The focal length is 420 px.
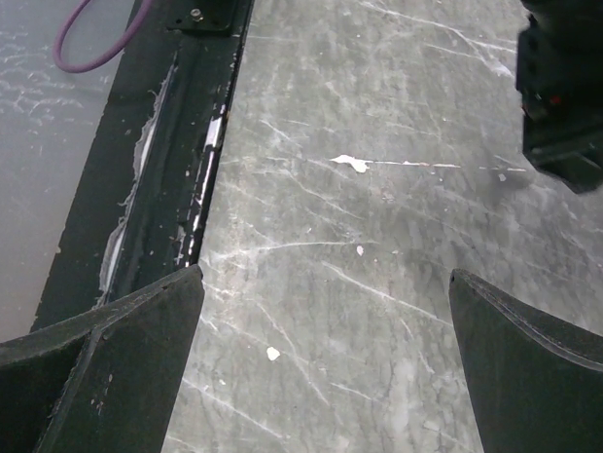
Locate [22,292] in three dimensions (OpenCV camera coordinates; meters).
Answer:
(-0.228, 0.054, 0.366)

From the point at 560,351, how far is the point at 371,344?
257 mm

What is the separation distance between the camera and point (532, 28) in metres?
0.239

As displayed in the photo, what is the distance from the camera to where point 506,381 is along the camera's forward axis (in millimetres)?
94

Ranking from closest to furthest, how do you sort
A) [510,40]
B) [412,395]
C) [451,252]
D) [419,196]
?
[412,395] < [451,252] < [419,196] < [510,40]

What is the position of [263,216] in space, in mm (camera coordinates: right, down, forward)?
(-32, -8, 370)

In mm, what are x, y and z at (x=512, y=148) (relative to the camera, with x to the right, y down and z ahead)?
(191, -71, 367)

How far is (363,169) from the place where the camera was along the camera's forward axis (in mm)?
376

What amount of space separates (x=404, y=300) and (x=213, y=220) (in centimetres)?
17.5

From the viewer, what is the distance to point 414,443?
0.290 metres

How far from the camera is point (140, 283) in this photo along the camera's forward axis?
1.177 ft

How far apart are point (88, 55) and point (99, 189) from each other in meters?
0.165

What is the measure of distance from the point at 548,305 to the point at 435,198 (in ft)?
0.406

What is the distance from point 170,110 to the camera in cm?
42.1

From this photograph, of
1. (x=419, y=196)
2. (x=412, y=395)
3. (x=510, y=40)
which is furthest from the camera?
(x=510, y=40)

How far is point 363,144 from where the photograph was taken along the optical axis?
385 millimetres

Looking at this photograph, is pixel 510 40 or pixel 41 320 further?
pixel 510 40

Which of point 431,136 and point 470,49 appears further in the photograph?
point 470,49

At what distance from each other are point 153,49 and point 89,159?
13.5 cm

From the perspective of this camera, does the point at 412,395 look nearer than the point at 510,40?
Yes

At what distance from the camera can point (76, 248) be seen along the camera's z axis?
0.373m

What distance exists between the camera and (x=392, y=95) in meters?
0.402

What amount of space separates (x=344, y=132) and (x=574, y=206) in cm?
21.2
